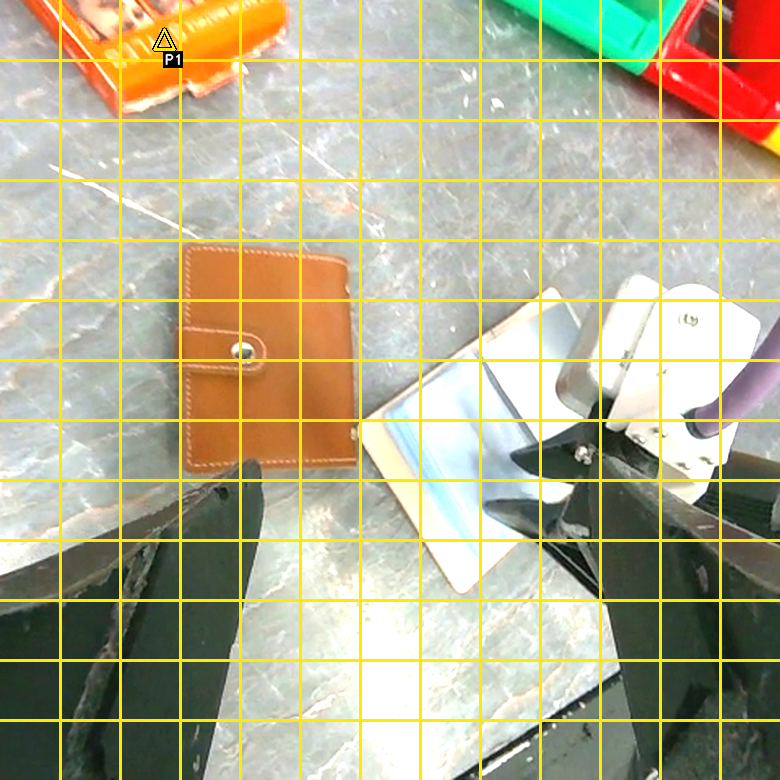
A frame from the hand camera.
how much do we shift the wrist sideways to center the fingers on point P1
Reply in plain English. The lateral offset of point P1 from the gripper fingertips is 11.8 centimetres to the left.
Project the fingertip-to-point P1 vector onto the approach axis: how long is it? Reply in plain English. The approach-axis offset between the TCP and point P1 is 22.6 centimetres.
